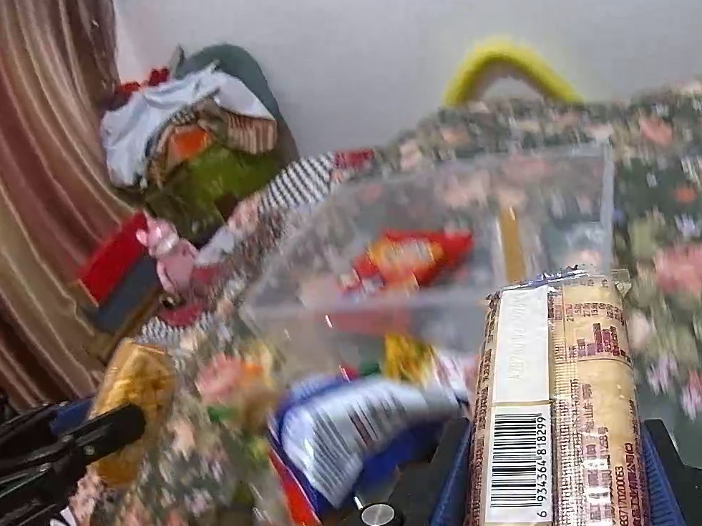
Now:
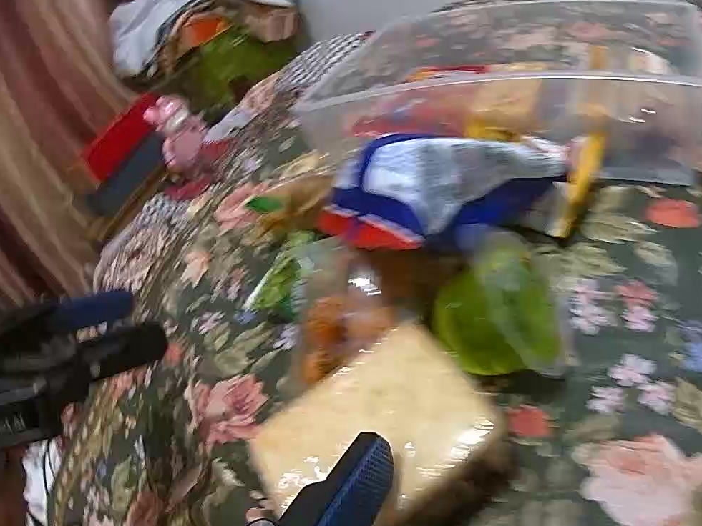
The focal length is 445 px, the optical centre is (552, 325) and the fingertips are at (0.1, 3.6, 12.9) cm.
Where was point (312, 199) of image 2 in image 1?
[263, 411]
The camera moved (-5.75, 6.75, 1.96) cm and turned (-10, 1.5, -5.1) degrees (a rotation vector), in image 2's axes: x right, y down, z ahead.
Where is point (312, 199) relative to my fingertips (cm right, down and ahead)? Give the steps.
Match in image 1: (263, 411)
Lens distortion: too large to triangulate
Depth by eye ≈ 21.1 cm
Right of the camera ≈ -13.2 cm
Down from the camera ≈ -7.0 cm
Offset = (right, down, depth) - fingertips = (-13.2, -7.0, 21.1) - (0.1, 3.6, 12.9) = (-13.3, -10.6, 8.2) cm
Would closing now pinch that exact spot? no
